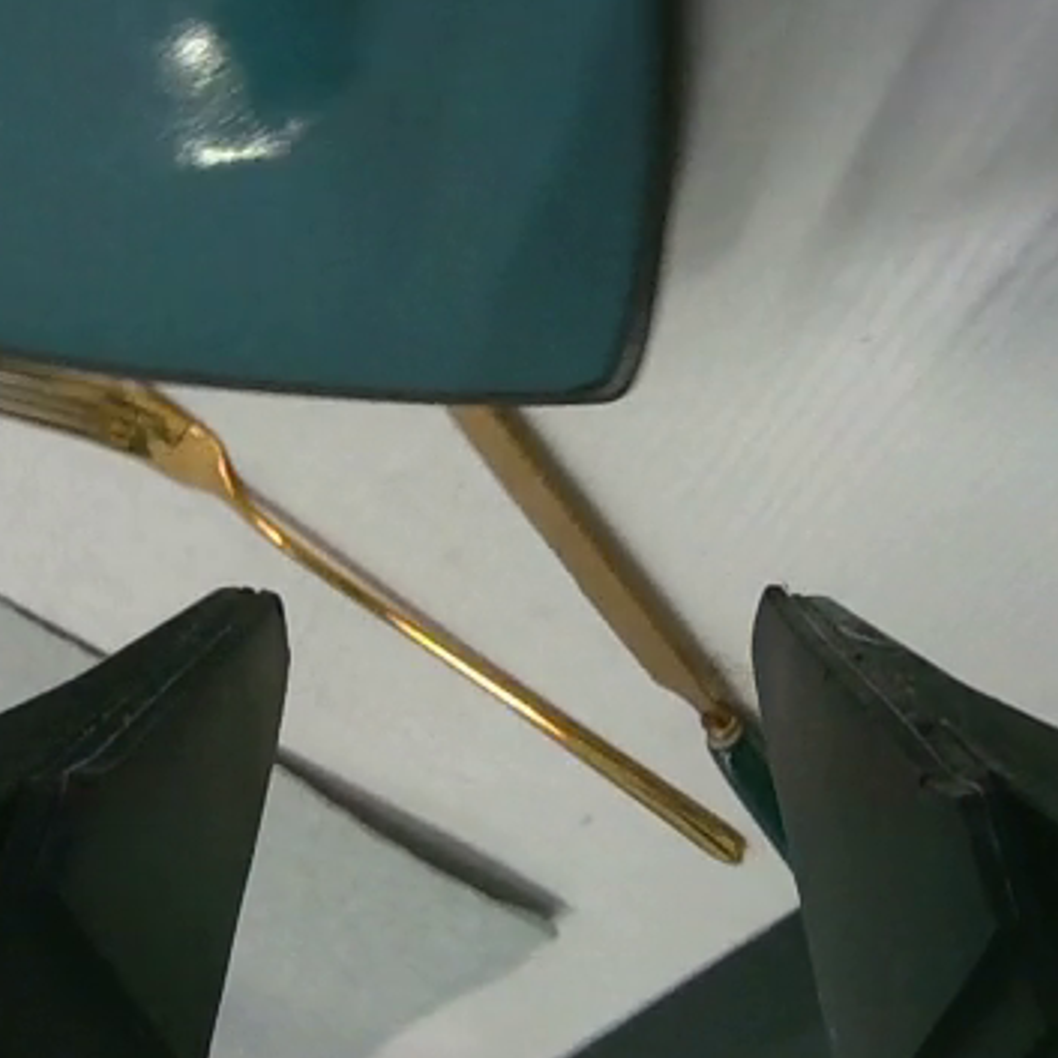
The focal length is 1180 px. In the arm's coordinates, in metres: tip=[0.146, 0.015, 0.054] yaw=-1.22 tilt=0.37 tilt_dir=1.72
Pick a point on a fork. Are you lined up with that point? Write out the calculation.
Fork: at (121, 415)
Where the gripper would land: (594, 384)
Error right in the picture: about -0.109 m
Error up in the picture: about -0.059 m
Picture right, in the arm's axes = (cos(yaw), sin(yaw)) = (cos(-1.22), sin(-1.22)) = (0.344, -0.939)
Picture up, in the arm's axes = (-sin(yaw), cos(yaw)) = (0.939, 0.344)
Move = error right * picture right + error up * picture up = -0.109 * (0.344, -0.939) + (-0.059) * (0.939, 0.344) = (-0.093, 0.082) m
Target = tip + move = (0.146, 0.015) + (-0.093, 0.082) = (0.053, 0.097) m
Length of the move = sqrt((-0.093)^2 + 0.082^2) = 0.124 m
Lined up (within 0.02 m)? 0.124 >= 0.02, so no
